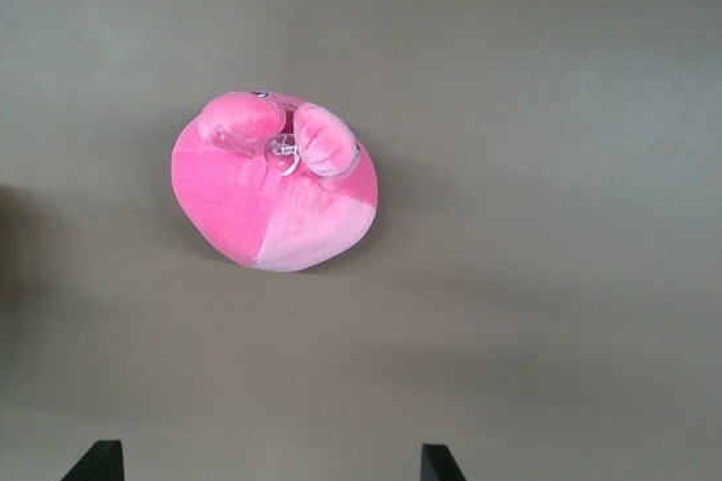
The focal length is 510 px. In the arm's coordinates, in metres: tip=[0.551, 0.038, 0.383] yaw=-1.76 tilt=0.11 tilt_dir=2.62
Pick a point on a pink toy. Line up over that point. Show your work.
Pink toy: at (274, 178)
Spot straight below the gripper: (307, 267)
Gap right in the image ≈ -0.021 m
Gap up in the image ≈ 0.081 m
Image right, in the arm's axes = (cos(yaw), sin(yaw)) = (cos(-1.76), sin(-1.76)) = (-0.188, -0.982)
Image up, in the arm's axes = (-sin(yaw), cos(yaw)) = (0.982, -0.188)
Move = gap right * image right + gap up * image up = -0.021 * (-0.188, -0.982) + 0.081 * (0.982, -0.188) = (0.083, 0.005) m
Target = tip + move = (0.551, 0.038) + (0.083, 0.005) = (0.634, 0.043) m
Length of the move = sqrt(0.083^2 + 0.005^2) = 0.083 m
Already lined up (within 0.02 m)? 0.083 >= 0.02, so no
